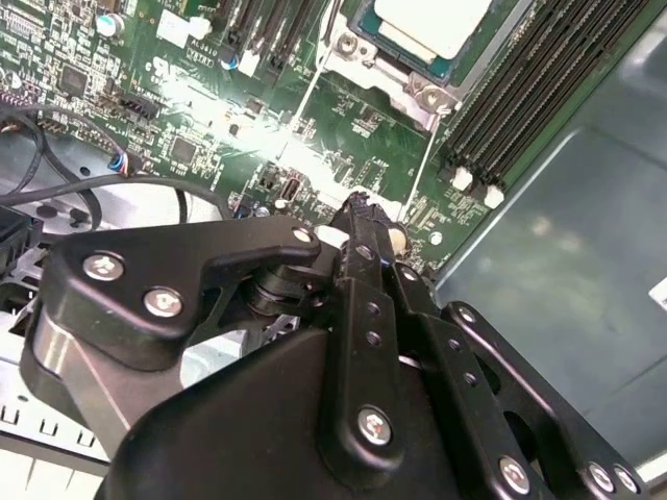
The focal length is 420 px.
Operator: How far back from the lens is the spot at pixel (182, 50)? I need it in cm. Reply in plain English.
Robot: In this image, the depth of the spot at pixel (182, 50) is roughly 19.0 centimetres.
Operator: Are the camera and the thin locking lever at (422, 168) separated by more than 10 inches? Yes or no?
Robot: no
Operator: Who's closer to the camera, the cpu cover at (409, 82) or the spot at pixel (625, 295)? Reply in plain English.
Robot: Of the two, the cpu cover at (409, 82) and the spot at pixel (625, 295), the one nearest the camera is the spot at pixel (625, 295).
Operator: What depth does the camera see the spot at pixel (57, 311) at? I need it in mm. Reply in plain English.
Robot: The range from the camera to the spot at pixel (57, 311) is 65 millimetres.
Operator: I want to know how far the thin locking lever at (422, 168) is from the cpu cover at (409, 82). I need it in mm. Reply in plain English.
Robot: In the real scene, the thin locking lever at (422, 168) and the cpu cover at (409, 82) are separated by 46 millimetres, point to point.
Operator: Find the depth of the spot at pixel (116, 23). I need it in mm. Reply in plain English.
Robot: The range from the camera to the spot at pixel (116, 23) is 182 millimetres.
